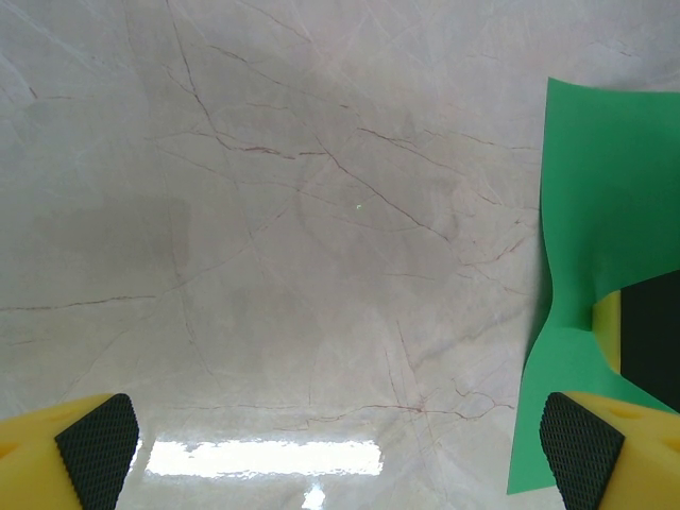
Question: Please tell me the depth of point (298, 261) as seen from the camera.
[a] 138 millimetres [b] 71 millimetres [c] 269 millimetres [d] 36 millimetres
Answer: [a] 138 millimetres

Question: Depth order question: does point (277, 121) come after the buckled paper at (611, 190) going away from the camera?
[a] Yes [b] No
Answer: [b] No

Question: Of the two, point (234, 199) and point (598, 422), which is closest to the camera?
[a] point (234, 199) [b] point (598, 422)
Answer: [b] point (598, 422)

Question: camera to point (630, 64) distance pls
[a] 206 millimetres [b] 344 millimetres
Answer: [a] 206 millimetres

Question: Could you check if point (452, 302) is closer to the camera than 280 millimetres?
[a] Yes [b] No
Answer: [a] Yes

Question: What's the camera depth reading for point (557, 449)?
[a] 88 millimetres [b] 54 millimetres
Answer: [a] 88 millimetres

